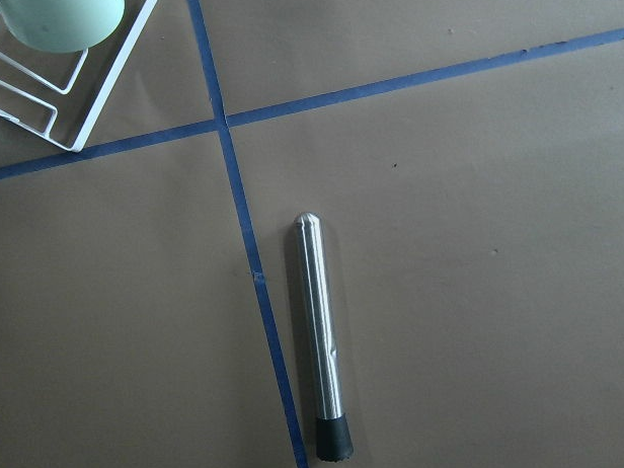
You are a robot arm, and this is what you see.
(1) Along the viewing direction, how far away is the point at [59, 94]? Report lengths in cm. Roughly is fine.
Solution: The depth is 39 cm.
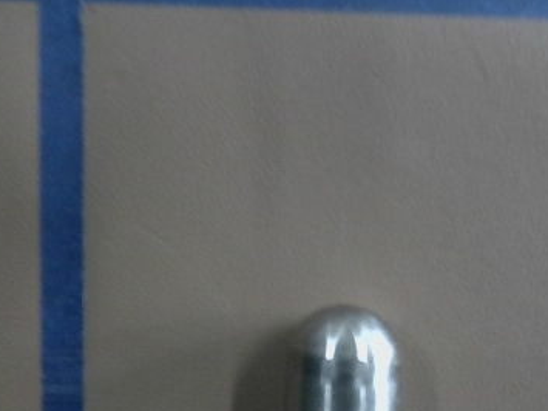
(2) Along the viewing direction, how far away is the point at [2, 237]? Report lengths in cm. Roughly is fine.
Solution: The depth is 16 cm.
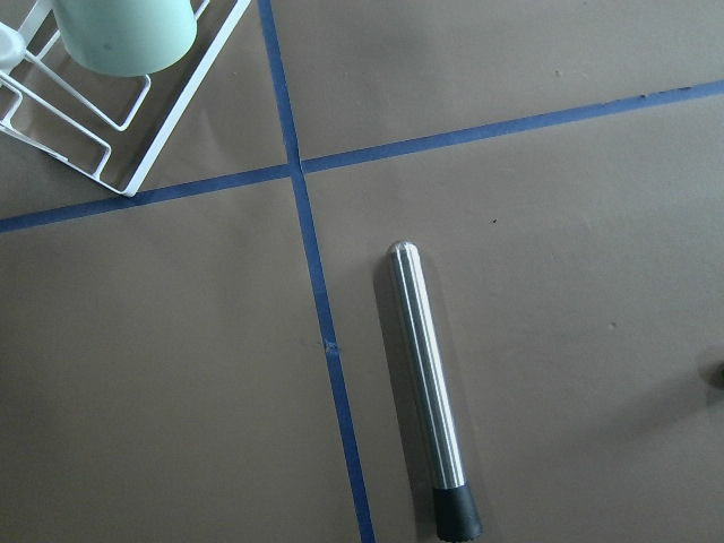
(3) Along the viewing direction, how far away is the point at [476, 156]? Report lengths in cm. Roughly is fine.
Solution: The depth is 39 cm.
